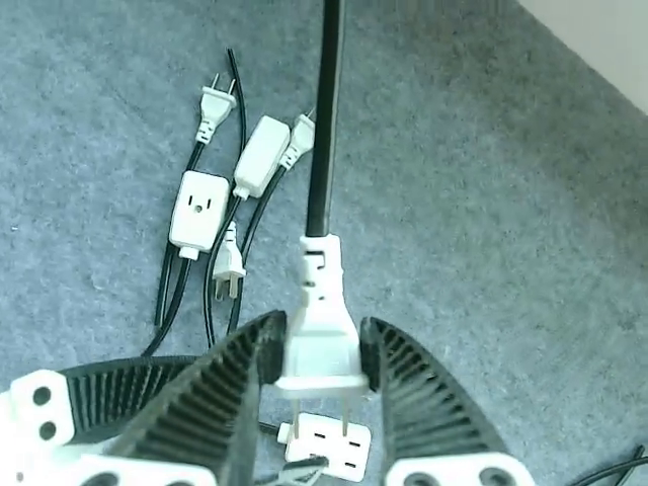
The distance from the white outlet socket seen at <325, 444> to the white two-prong plug seen at <320, 356> is 18.1 centimeters.
The white outlet socket seen at <325, 444> lies at roughly 27.8 centimeters from the camera.
The z-distance from the camera to the white two-prong plug seen at <320, 356> is 12.2 centimeters.
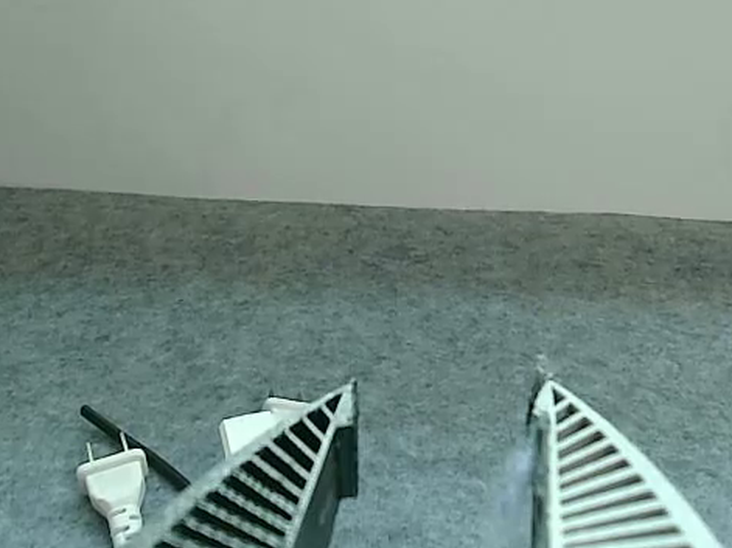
The distance from the spot at pixel <717, 241> to the loose plug seen at <115, 482> is 38.2 centimeters.
The loose plug seen at <115, 482> lies at roughly 25.1 centimeters from the camera.
The z-distance from the camera to the spot at pixel <41, 511> is 25.2 centimeters.
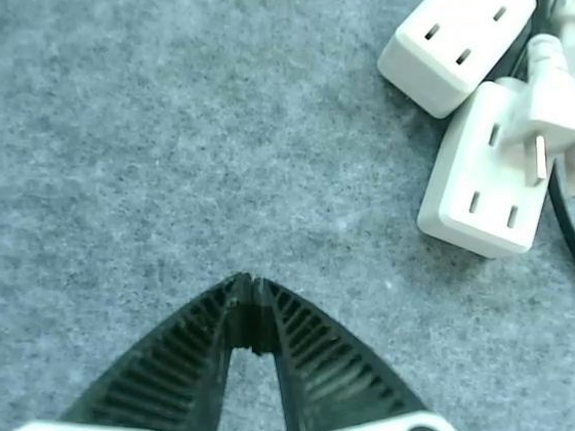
The distance from the white plug seen at <558, 113> to the spot at pixel <125, 76> is 12.7 centimeters.
The white plug seen at <558, 113> lies at roughly 12.1 centimeters from the camera.
The z-distance from the camera to the spot at pixel <498, 251> is 13.3 centimeters.
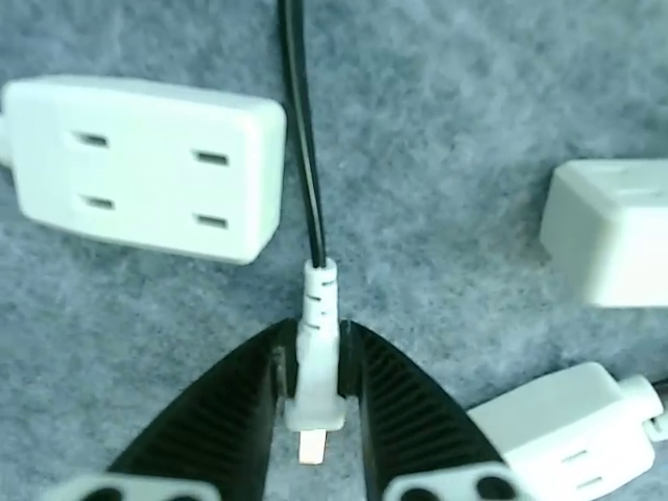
The distance from the socket seen at <141, 168> to the white plug seen at <315, 360> is 5.7 centimeters.
The white plug seen at <315, 360> lies at roughly 11.2 centimeters from the camera.
The z-distance from the camera to the socket seen at <141, 168> is 8.8 centimeters.
